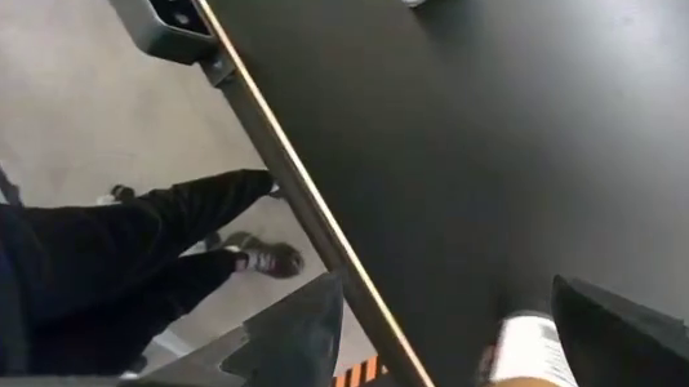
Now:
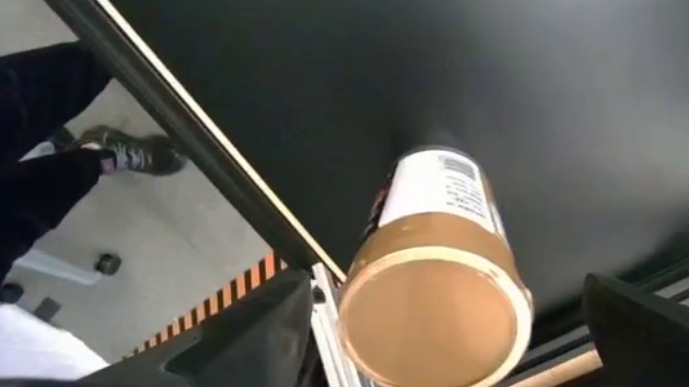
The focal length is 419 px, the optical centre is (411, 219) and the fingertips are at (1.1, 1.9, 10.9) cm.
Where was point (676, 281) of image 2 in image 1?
out of view
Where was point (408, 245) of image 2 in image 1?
out of view
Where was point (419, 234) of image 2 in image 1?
out of view
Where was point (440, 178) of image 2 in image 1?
[540, 347]
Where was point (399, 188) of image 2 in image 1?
[506, 349]
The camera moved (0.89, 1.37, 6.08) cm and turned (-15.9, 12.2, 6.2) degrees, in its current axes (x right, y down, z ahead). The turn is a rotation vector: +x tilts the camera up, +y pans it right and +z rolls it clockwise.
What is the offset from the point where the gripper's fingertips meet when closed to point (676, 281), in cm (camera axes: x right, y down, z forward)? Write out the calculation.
In image 1: out of view, so can't triangulate
Depth by eye: about 22.0 cm
Right of the camera: about 14.1 cm
Down from the camera: about 3.3 cm
From the fingertips = (right, down, depth) - fingertips = (14.1, 3.3, 22.0) - (1.1, 1.9, 10.9) = (13.0, 1.4, 11.1) cm
Would closing now pinch that exact spot? no
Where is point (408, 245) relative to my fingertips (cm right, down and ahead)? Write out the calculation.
In image 1: out of view, so can't triangulate
Depth by eye: about 11.7 cm
Right of the camera = (x - centre x) * depth / focal length = (408 - 411) * 11.7 / 419 = -0.1 cm
Down from the camera = (y - centre y) * depth / focal length = (245 - 219) * 11.7 / 419 = 0.7 cm
From the fingertips = (right, down, depth) - fingertips = (-0.1, 0.7, 11.7) - (1.1, 1.9, 10.9) = (-1.2, -1.2, 0.8) cm
Would closing now pinch that exact spot? maybe
